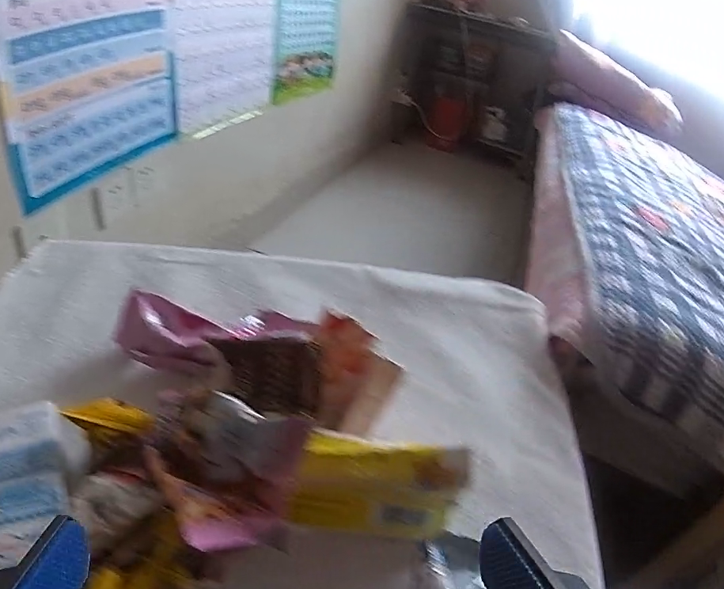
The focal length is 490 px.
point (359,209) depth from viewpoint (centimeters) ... 163.8
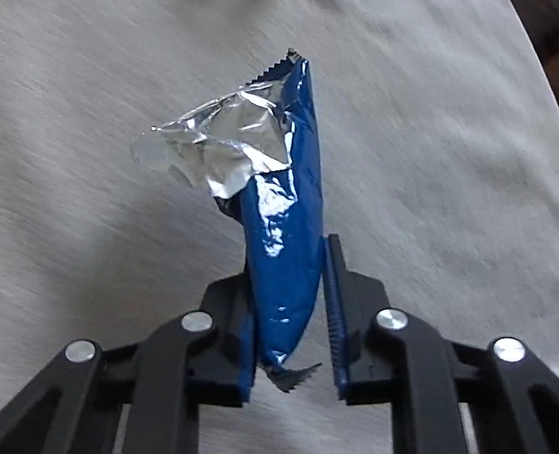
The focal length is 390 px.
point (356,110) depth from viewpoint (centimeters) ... 19.6
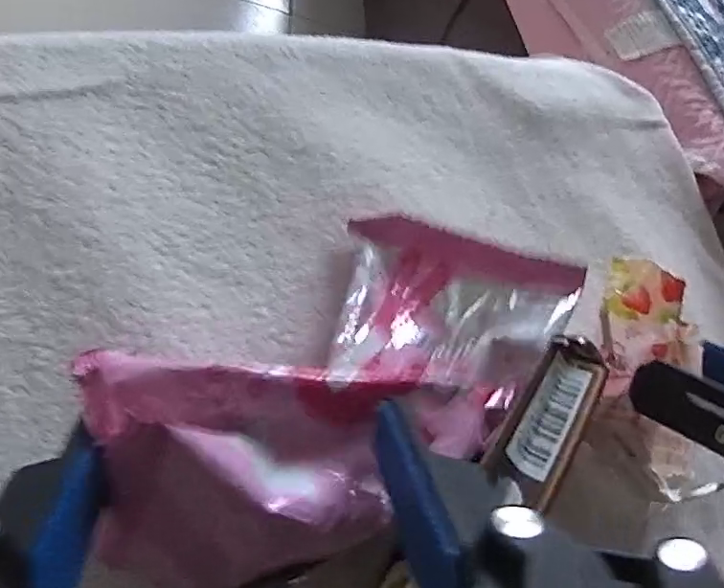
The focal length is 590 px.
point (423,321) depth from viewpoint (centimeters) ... 16.8
